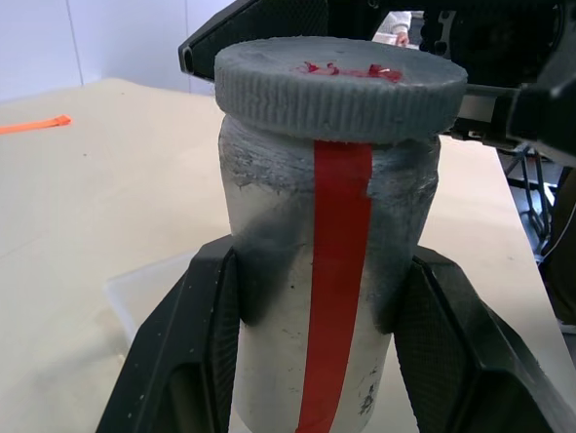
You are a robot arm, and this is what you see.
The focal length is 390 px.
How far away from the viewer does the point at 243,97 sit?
0.064 m.
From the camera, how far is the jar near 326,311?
0.075 m.
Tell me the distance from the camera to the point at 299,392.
0.086 m.
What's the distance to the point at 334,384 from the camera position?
0.084 m.
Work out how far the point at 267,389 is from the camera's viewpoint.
0.089 m.
